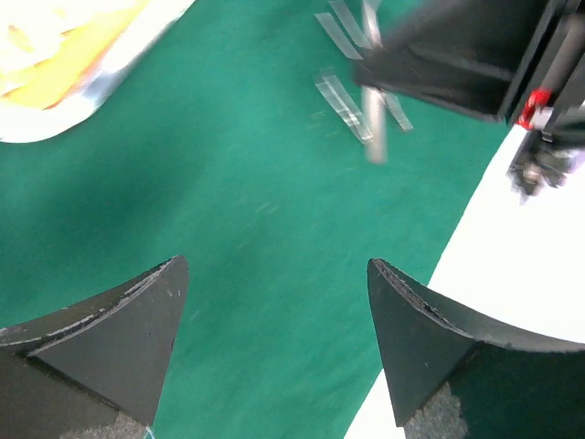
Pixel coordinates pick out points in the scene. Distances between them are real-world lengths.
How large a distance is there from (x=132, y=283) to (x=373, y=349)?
1.014 ft

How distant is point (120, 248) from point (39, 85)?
104 millimetres

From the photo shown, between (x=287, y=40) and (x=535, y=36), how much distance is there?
191mm

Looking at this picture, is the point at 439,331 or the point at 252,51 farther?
the point at 252,51

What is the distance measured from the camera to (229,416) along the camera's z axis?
28.6 cm

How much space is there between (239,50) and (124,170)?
0.400ft

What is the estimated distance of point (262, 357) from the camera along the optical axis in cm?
29.8

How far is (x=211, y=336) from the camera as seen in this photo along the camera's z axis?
0.895 feet

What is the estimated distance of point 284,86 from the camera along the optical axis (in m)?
0.289

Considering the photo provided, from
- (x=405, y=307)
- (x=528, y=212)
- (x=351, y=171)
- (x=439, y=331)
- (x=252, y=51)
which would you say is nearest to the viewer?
(x=439, y=331)

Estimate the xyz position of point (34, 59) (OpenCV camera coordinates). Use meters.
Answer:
(-0.141, -0.090, 0.196)

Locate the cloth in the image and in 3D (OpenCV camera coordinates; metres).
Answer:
(256, 202), at (-0.027, -0.017, 0.285)

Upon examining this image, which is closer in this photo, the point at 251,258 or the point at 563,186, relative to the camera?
the point at 251,258

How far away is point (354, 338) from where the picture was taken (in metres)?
0.351

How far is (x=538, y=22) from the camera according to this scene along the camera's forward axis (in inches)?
5.43

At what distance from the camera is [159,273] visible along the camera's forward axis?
12.1 cm

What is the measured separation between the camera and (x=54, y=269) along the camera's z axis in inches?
8.43

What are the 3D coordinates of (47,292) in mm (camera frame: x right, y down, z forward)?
(-146, 41, 213)
